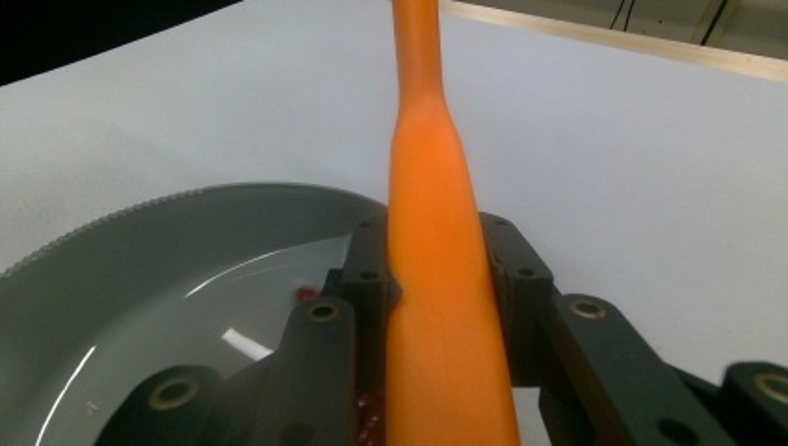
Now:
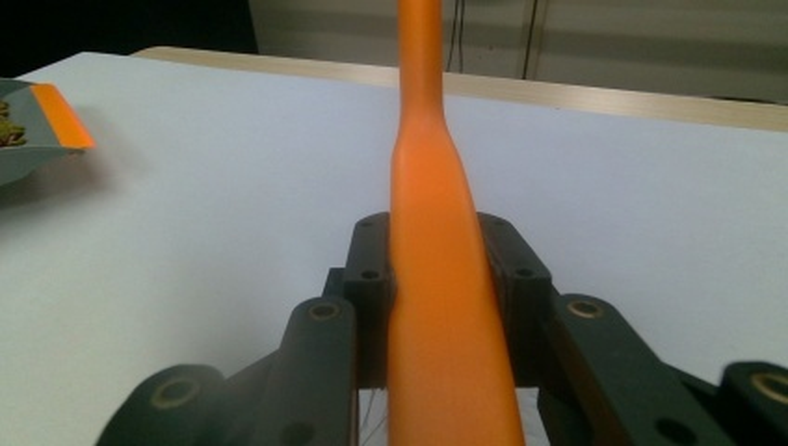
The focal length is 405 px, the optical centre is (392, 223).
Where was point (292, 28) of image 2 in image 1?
out of view
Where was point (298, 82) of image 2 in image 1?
[574, 46]
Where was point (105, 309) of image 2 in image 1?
hidden
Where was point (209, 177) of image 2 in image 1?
[536, 162]
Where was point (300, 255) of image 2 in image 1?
[754, 310]
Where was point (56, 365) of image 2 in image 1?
hidden
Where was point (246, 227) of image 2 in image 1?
[638, 248]
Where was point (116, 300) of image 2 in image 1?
hidden
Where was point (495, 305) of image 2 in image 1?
on the gripper
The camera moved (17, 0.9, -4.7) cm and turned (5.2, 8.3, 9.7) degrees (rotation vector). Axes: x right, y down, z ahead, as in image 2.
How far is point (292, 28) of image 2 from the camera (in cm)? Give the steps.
Same point in image 1: out of view, so can't triangulate
Depth by eye ≈ 145.9 cm
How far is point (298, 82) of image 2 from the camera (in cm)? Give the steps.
Same point in image 1: (574, 46)
Lens distortion: small
Without the rotation = (574, 46) rotated by (-5.2, -8.3, -9.7) degrees = (476, 74)
Shift in x = 476 − 298 = 178 px
Pixels from centre = 476 − 392 = 84 px
Depth = (focal length × move right − pixels from centre × move ahead) / shift = (405 × 17 − 84 × (-4.7)) / 178 = (6885 − (-394.8)) / 178 = 7279.8 / 178 = 40.9 cm
